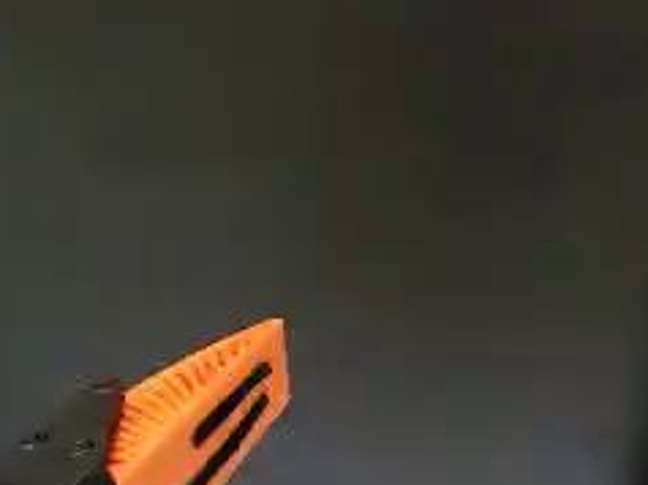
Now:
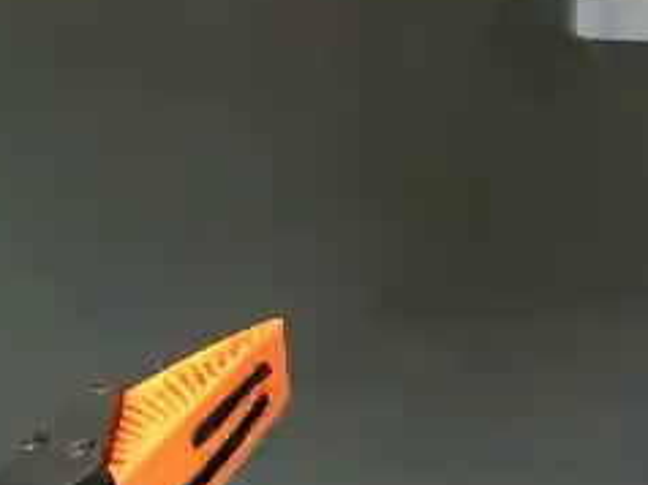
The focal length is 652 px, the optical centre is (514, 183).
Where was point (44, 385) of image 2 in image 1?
[37, 185]
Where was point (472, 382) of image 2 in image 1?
[460, 179]
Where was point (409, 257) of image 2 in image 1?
[394, 36]
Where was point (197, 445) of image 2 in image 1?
on the gripper
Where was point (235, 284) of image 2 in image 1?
[220, 68]
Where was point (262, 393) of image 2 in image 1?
on the gripper
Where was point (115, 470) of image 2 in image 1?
on the gripper
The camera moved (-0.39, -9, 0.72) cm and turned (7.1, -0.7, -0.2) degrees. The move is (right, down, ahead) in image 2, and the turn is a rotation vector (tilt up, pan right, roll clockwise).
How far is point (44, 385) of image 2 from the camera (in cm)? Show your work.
Match in image 1: (37, 185)
Lens distortion: small
Without the rotation = (37, 185) rotated by (-7.1, 0.7, 0.2) degrees = (45, 264)
Parallax in y = 264 − 385 = -121 px
Pixels from centre = 264 − 183 = 81 px
Depth = (focal length × move down − pixels from centre × move ahead) ÷ parallax = (652 × (-9) − 81 × 0.72) ÷ (-121) = (-5868 − 58.32) ÷ (-121) = -5926.32 ÷ (-121) = 49.0 cm
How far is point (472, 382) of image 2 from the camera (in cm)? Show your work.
Match in image 1: (460, 179)
Lens distortion: small
Without the rotation = (460, 179) rotated by (-7.1, 0.7, 0.2) degrees = (468, 260)
Parallax in y = 260 − 382 = -122 px
Pixels from centre = 260 − 183 = 77 px
Depth = (focal length × move down − pixels from centre × move ahead) ÷ parallax = (652 × (-9) − 77 × 0.72) ÷ (-122) = (-5868 − 55.44) ÷ (-122) = -5923.44 ÷ (-122) = 48.6 cm
